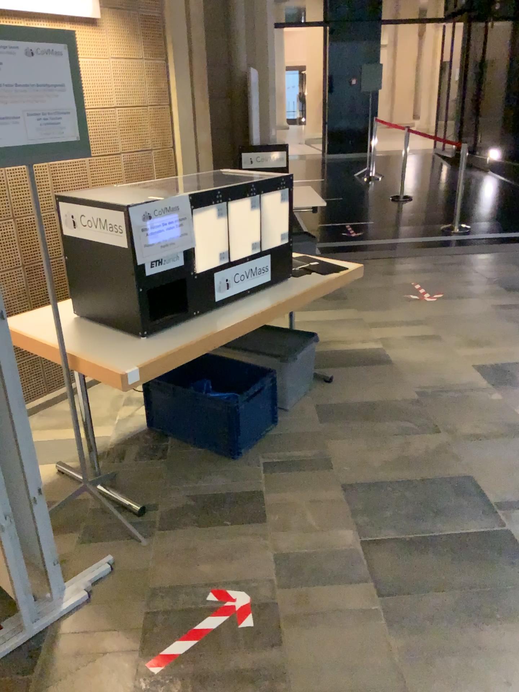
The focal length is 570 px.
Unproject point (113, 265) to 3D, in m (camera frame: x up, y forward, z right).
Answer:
(0.28, 2.22, -0.56)

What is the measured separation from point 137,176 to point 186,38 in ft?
3.05

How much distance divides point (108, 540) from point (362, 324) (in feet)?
8.70

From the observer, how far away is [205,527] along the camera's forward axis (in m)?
2.31

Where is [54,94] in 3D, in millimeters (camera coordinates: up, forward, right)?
(787, 1852, -660)

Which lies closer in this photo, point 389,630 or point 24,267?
point 389,630

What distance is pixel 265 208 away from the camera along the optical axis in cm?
268

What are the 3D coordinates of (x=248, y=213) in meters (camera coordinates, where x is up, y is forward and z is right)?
(0.57, 2.60, -0.04)

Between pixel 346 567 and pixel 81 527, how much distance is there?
105cm

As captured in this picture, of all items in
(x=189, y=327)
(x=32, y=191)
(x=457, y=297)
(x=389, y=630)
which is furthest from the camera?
(x=457, y=297)

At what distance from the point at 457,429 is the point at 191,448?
4.40 feet

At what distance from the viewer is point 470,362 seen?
11.9 feet

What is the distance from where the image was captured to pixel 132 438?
2967 mm

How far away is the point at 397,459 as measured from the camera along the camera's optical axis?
2.69 metres

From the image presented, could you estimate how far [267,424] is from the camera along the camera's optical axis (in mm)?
2959

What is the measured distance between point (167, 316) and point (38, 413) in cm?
135

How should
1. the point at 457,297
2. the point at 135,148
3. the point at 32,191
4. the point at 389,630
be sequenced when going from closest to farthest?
1. the point at 389,630
2. the point at 32,191
3. the point at 135,148
4. the point at 457,297

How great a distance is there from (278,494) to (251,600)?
23.4 inches

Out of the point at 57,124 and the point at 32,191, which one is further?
the point at 32,191

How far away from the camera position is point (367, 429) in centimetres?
295

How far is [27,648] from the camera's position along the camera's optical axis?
5.93ft

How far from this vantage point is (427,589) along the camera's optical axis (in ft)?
6.46
